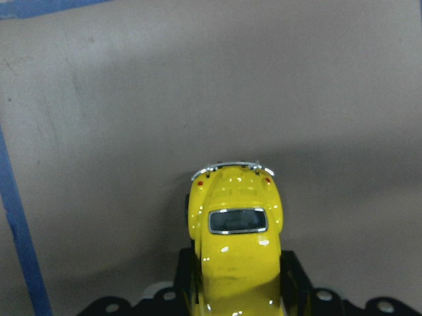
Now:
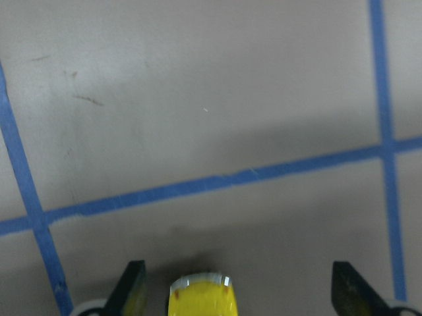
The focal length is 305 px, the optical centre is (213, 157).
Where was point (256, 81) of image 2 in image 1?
out of view
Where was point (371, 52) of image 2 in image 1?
out of view
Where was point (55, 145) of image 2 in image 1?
out of view
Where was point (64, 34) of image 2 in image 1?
out of view
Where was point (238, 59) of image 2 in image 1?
out of view
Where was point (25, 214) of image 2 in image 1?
out of view
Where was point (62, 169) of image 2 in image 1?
out of view
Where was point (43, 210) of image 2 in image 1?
out of view
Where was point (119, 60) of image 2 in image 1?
out of view
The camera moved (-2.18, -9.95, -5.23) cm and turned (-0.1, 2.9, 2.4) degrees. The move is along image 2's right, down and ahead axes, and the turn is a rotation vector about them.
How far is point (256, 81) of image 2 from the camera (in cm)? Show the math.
Same point in image 1: out of view, so can't triangulate
Depth ≈ 20.9 cm
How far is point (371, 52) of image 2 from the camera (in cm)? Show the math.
Same point in image 1: out of view, so can't triangulate
Depth ≈ 21.3 cm
